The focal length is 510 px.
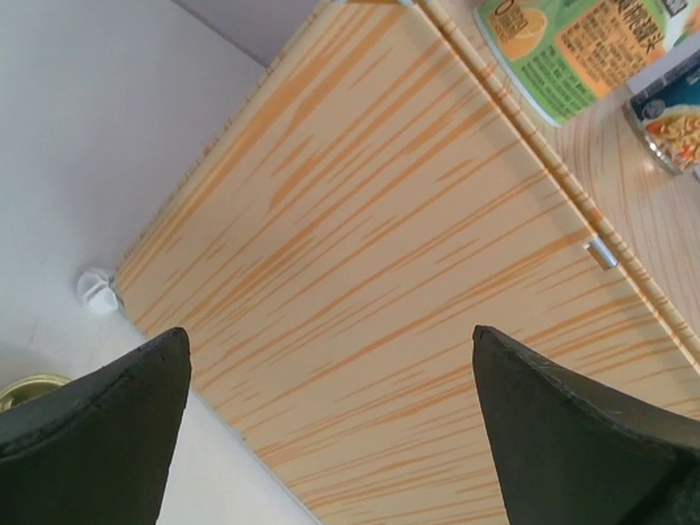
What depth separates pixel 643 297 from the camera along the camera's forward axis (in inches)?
8.42

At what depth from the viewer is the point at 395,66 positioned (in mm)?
209

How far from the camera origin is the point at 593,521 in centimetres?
8.0

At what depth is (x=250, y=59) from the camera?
2.140 feet

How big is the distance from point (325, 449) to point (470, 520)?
0.351ft

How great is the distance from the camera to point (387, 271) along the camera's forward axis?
0.26m

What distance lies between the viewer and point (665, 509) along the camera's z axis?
0.206 feet

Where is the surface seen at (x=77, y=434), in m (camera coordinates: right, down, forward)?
(-0.046, 0.029, 0.083)

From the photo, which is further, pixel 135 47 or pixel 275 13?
pixel 275 13

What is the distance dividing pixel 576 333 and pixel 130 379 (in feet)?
0.65

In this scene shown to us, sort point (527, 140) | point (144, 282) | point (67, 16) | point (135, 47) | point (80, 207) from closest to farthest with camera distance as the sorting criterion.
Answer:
point (527, 140), point (144, 282), point (80, 207), point (67, 16), point (135, 47)

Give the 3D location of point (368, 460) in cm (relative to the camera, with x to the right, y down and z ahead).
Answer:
(1.2, 13.4, 34.2)

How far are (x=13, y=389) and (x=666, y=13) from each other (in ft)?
1.22

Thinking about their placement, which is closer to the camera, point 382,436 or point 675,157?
point 382,436

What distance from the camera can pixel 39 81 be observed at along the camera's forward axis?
42.9cm

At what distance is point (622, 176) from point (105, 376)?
30.8 centimetres

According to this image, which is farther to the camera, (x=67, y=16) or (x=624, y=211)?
(x=67, y=16)

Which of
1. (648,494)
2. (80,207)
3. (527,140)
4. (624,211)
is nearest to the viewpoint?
(648,494)

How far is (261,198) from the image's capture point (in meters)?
0.27

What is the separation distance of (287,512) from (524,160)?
33.1 centimetres

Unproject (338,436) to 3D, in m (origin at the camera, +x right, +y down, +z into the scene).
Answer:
(-0.008, 0.119, 0.343)

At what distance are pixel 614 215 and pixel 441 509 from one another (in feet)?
0.72

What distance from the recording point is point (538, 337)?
24.3cm
